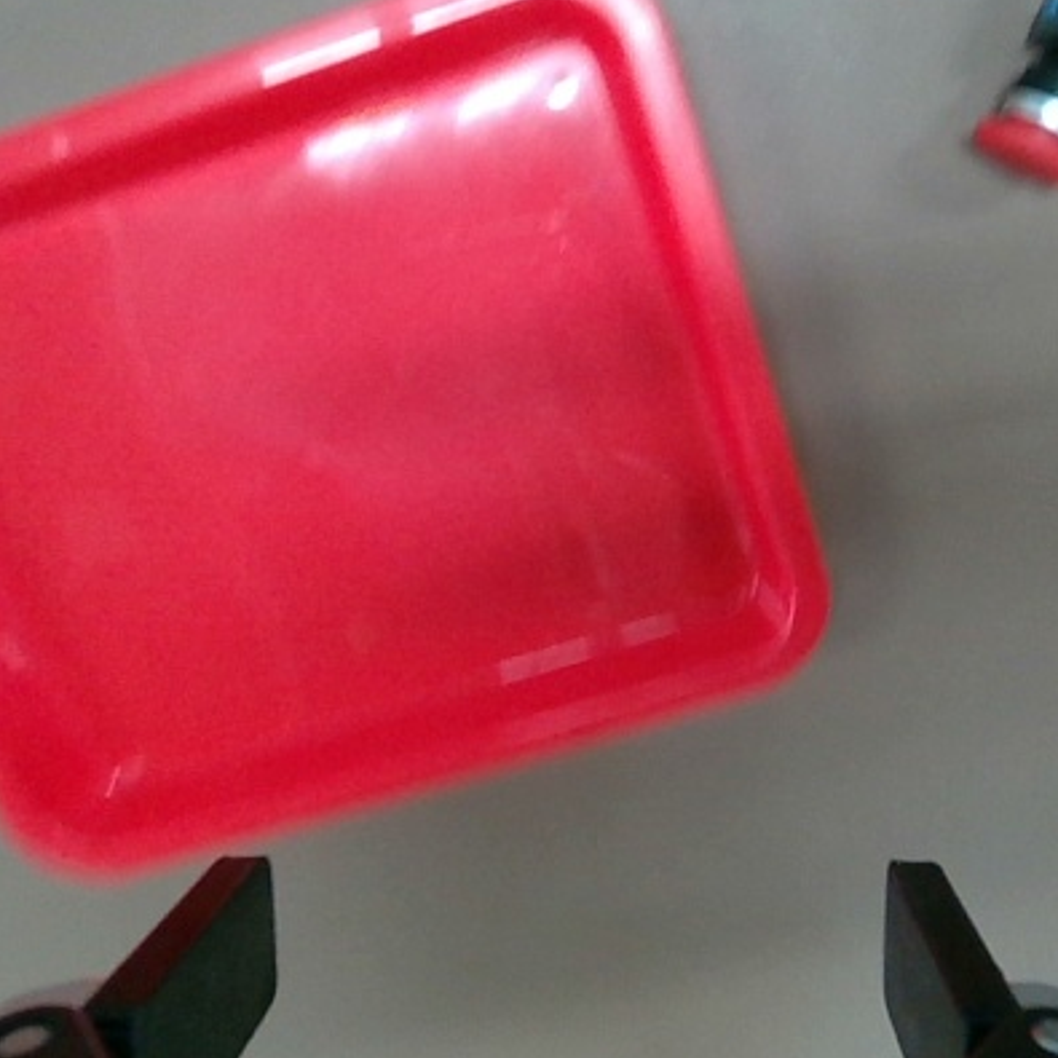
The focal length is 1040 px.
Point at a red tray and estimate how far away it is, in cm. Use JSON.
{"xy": [290, 400], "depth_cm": 37.6}
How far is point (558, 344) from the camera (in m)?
0.373
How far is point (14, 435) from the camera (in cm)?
37.8
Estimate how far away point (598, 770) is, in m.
0.428
